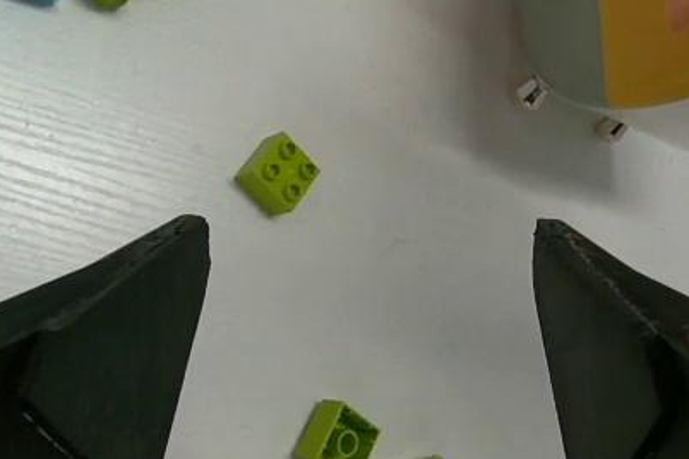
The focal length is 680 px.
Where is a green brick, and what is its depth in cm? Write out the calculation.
Location: (338, 441)
Endpoints: (306, 423), (369, 454)
Size in the image = √((369 - 306)² + (454 - 423)²) = 70 px
Actual size ≈ 3.9 cm
Depth = focal length · actual size / size in the image = 680 · 3.9 / 70 = 37.9 cm
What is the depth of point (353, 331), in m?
0.39
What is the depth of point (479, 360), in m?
0.46
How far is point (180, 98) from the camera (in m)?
0.35
